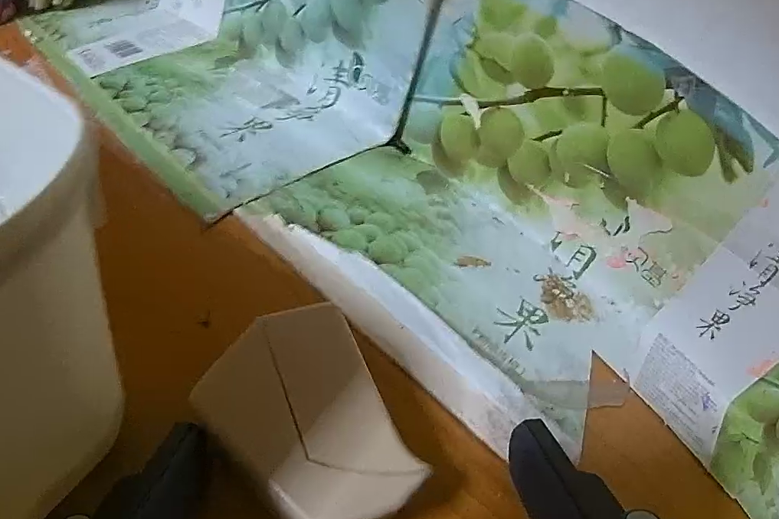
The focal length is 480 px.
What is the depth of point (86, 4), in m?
0.302
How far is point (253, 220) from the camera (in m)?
0.175
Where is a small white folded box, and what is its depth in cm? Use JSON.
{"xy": [316, 418], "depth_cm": 10.7}
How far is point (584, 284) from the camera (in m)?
0.194
